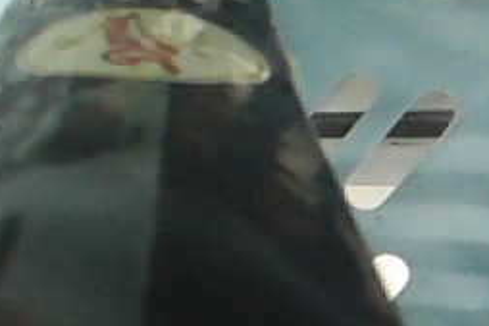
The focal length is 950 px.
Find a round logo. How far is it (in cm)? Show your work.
Position in the image: (137, 43)
Opposite edges: (32, 37), (259, 50)
Apparent span = √((259 − 32)² + (50 − 37)²) = 227 px
True span ≈ 2.9 cm
Distance from the camera = focal length × true span / apparent span = 950 × 2.9 / 227 = 12.1 cm
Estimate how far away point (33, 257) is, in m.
0.076
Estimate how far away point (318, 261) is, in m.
0.078
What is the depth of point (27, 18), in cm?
14.0
